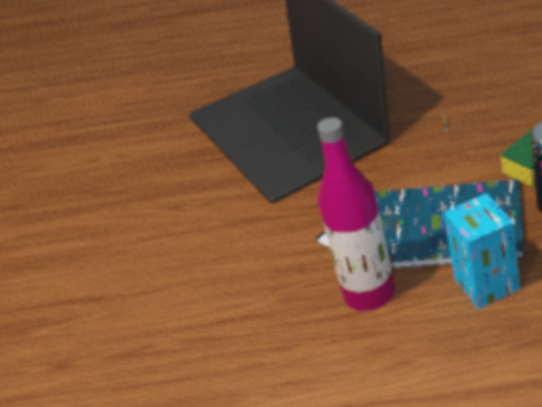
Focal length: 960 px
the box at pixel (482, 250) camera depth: 4 ft
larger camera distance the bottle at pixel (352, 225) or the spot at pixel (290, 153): the spot at pixel (290, 153)
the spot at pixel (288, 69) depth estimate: 6 ft
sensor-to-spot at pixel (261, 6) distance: 7 ft
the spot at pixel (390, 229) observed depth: 5 ft
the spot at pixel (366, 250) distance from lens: 4 ft
